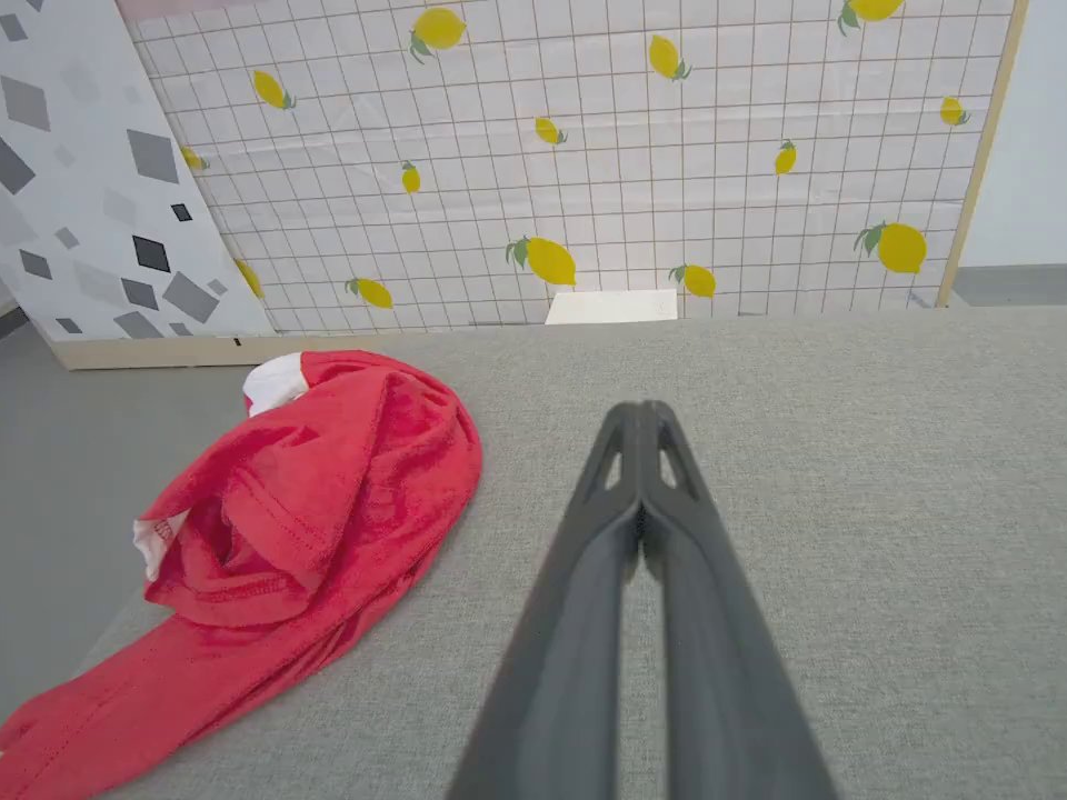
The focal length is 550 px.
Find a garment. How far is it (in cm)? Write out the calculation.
Pixel: (291, 531)
Edge pixels: (135, 536), (313, 673)
Size in the image = sqrt((313 - 135)**2 + (673 - 536)**2) = 225 px
Real size ~ 10.0 cm
Distance = focal length * real size / size in the image = 550 * 10.0 / 225 = 24.4 cm
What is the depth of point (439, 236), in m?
0.935
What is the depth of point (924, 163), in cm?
81.2
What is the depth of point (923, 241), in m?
0.882
